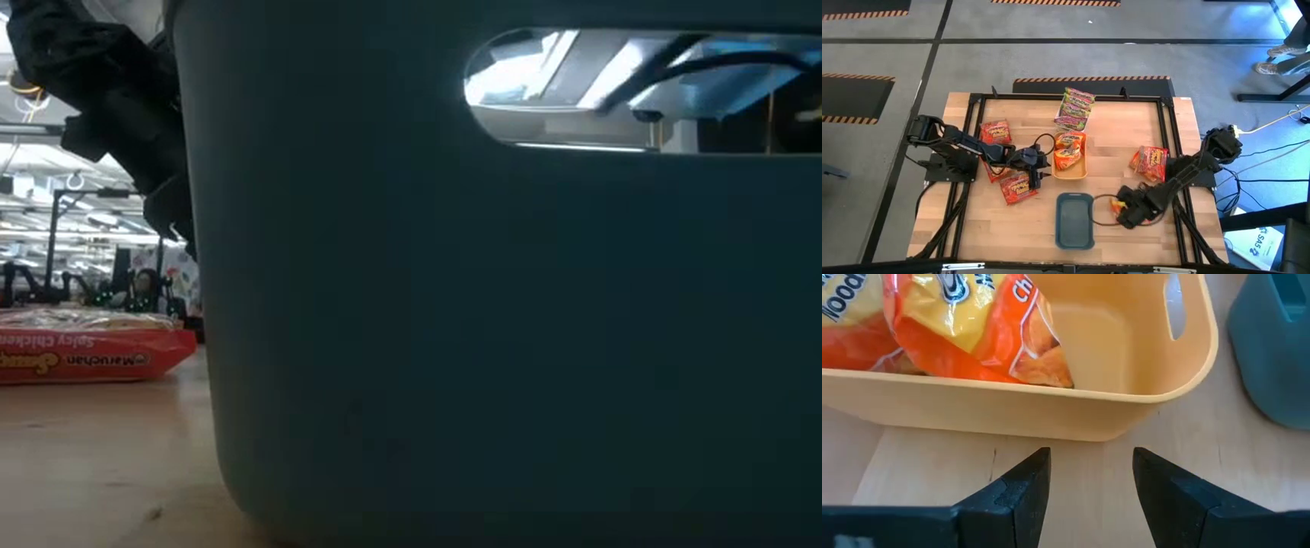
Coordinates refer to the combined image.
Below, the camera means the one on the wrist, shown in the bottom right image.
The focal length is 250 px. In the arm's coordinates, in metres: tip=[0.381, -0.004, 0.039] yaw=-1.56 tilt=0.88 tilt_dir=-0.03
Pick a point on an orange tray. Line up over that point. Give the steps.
Orange tray: at (1051, 411)
Spot straight below the gripper: (1082, 482)
Gap right in the image ≈ -0.017 m
Gap up in the image ≈ 0.011 m
Image right, in the arm's axes = (cos(yaw), sin(yaw)) = (cos(-1.56), sin(-1.56)) = (0.011, -1.000)
Image up, in the arm's axes = (-sin(yaw), cos(yaw)) = (1.000, 0.011)
Move = gap right × image right + gap up × image up = -0.017 × (0.011, -1.000) + 0.011 × (1.000, 0.011) = (0.011, 0.017) m
New position = tip + move = (0.381, -0.004) + (0.011, 0.017) = (0.392, 0.013) m
Distance to move = √(0.011² + 0.017²) = 0.02025 m
Lined up before moving (within 0.02 m)? 0.02025 ≥ 0.02, so no
